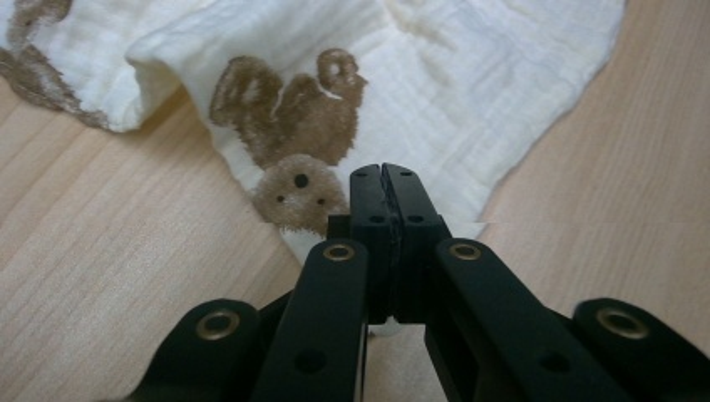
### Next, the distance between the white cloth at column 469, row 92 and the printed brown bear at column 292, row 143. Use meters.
Approx. 0.076 m

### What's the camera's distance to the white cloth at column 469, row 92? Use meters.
Approx. 0.148 m

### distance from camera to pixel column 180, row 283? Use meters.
Approx. 0.111 m

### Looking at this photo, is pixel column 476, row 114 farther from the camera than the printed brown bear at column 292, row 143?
Yep

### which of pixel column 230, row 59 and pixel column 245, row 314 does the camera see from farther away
Pixel column 230, row 59

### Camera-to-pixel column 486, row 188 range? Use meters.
Approx. 0.135 m

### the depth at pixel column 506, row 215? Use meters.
Approx. 0.132 m

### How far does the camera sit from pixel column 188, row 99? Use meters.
Approx. 0.132 m

